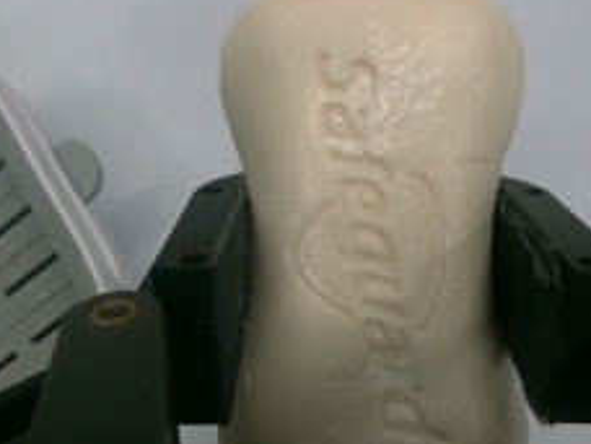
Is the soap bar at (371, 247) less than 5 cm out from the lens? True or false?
False.
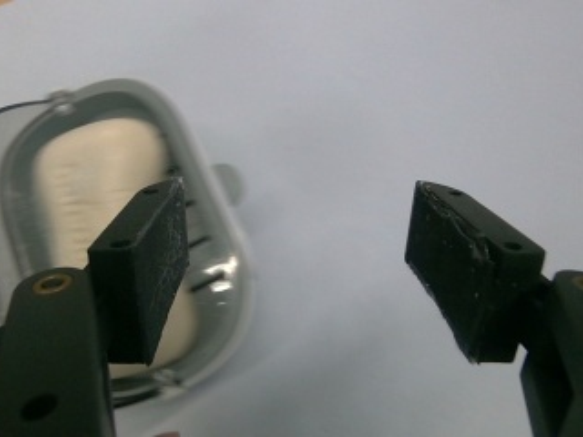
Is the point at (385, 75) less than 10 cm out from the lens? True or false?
False.
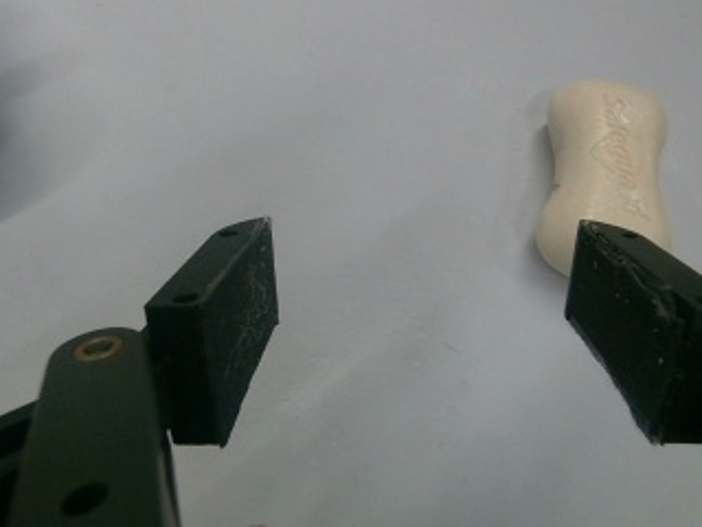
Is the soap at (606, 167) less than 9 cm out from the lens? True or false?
False.
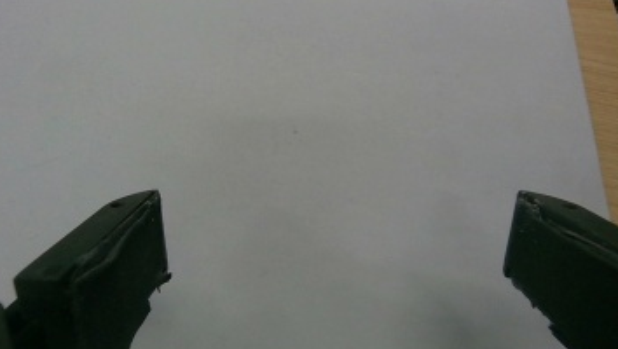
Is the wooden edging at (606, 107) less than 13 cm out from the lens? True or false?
False.
